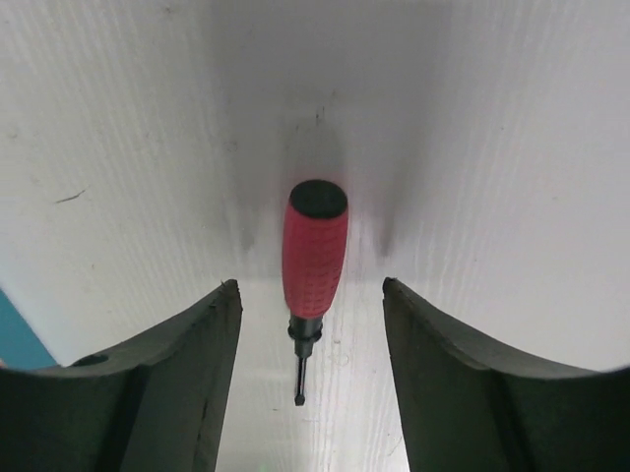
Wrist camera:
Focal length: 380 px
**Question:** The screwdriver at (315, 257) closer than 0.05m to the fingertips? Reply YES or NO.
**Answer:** YES

